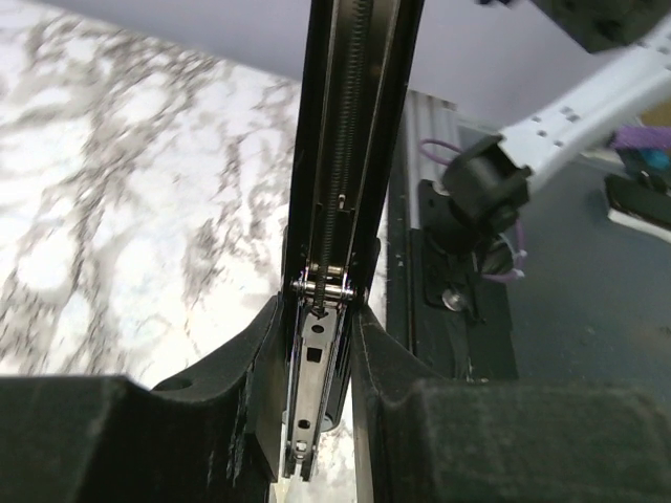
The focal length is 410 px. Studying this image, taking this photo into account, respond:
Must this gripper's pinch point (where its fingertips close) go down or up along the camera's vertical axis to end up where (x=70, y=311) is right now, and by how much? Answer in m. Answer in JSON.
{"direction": "down", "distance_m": 0.030}

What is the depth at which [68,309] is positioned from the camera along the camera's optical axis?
358mm

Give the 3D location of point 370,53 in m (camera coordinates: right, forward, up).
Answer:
(0.007, 0.089, 0.044)

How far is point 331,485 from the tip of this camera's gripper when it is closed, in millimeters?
261

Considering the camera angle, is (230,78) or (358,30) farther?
(230,78)

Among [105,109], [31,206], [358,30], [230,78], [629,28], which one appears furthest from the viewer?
[230,78]

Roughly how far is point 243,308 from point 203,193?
0.150m

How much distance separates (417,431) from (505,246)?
0.556m

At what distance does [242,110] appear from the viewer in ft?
1.843

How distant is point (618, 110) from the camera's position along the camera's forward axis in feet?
1.230

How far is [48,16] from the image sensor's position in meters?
0.554

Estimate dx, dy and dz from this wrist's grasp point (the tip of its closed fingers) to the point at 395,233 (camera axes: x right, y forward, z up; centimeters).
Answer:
(7.9, 37.5, 4.8)

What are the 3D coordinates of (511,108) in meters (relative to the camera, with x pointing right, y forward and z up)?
(0.298, 0.703, 0.255)

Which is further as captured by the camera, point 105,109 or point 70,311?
point 105,109

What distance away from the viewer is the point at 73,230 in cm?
39.9

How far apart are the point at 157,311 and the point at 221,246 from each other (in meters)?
0.095

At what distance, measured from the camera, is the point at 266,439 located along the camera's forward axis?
9.2 cm

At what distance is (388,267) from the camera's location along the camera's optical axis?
488 millimetres

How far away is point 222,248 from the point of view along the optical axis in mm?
437

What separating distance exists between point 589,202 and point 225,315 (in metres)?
0.611

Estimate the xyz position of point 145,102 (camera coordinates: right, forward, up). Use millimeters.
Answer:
(-246, 519, 197)

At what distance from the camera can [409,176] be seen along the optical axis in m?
0.588

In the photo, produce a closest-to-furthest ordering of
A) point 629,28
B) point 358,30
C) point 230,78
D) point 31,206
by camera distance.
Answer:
1. point 358,30
2. point 629,28
3. point 31,206
4. point 230,78

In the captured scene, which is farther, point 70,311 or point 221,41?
point 221,41

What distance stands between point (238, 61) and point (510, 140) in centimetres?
46.3

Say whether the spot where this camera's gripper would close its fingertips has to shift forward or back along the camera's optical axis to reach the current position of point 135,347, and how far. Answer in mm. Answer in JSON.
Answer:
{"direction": "forward", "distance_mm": 209}

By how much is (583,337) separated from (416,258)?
0.768 feet
